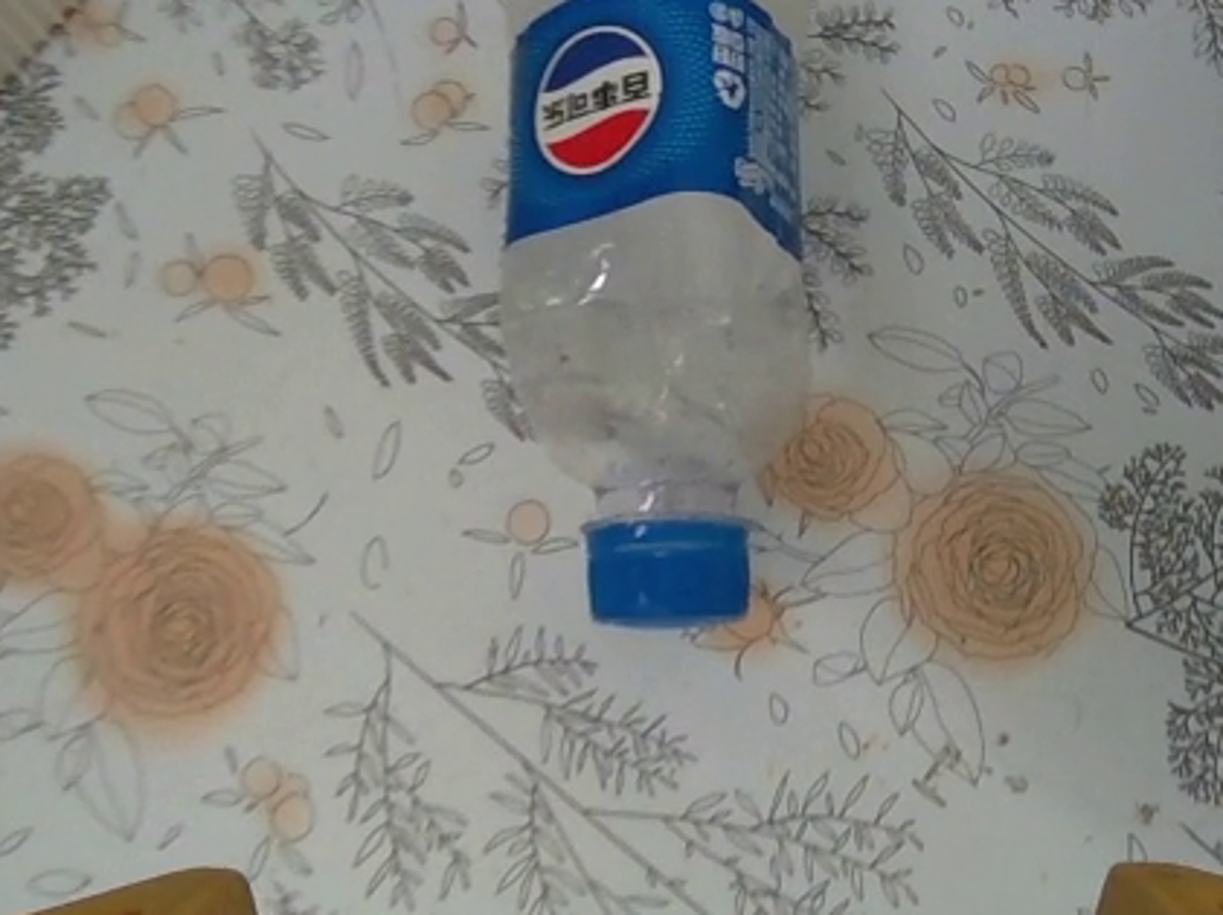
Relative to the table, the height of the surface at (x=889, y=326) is 0 cm.
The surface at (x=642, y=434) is 4 cm above the table.
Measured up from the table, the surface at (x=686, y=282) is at 5 cm.
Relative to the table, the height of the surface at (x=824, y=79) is 0 cm.
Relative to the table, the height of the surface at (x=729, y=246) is 5 cm.
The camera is 24 cm above the table.
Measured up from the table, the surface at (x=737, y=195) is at 5 cm.
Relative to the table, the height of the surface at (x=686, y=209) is 6 cm.
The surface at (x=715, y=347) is 5 cm above the table.
